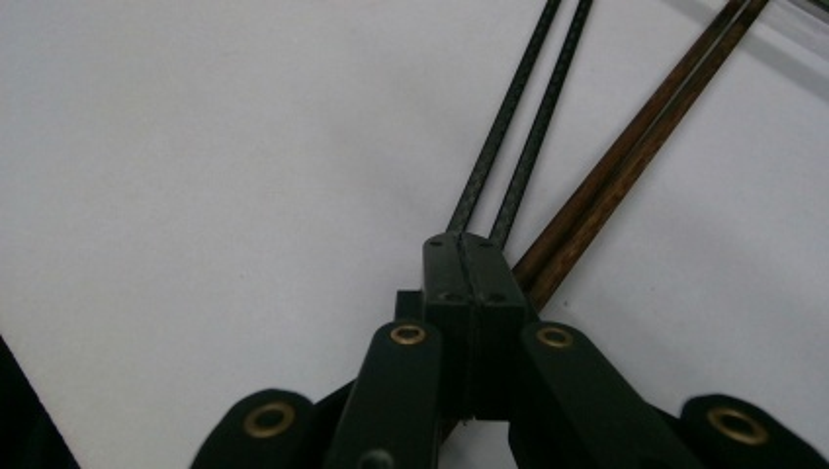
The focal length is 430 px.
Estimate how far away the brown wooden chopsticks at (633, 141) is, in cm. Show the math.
Real size ≈ 1.1 cm
Edge pixels: (622, 133), (652, 155)
Size in pixels = √((652 - 622)² + (155 - 133)²) = 37 px
Depth = focal length × real size / size in pixels = 430 × 1.1 / 37 = 12.8 cm
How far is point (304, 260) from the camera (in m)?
0.124
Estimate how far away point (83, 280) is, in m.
0.126
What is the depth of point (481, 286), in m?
0.077
